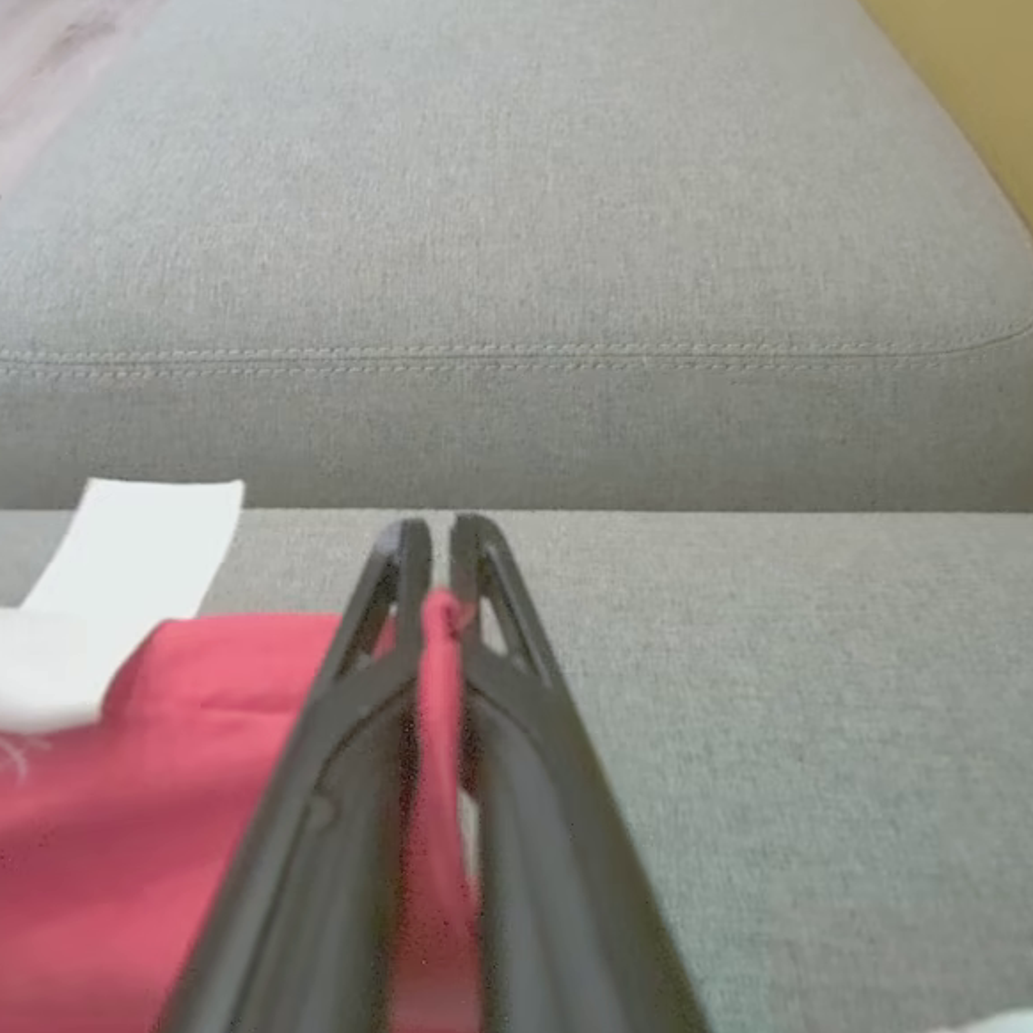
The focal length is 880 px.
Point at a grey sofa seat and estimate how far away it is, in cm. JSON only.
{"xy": [510, 217], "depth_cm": 40.3}
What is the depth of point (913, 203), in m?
0.410
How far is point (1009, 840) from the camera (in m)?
0.182
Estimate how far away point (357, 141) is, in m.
0.450
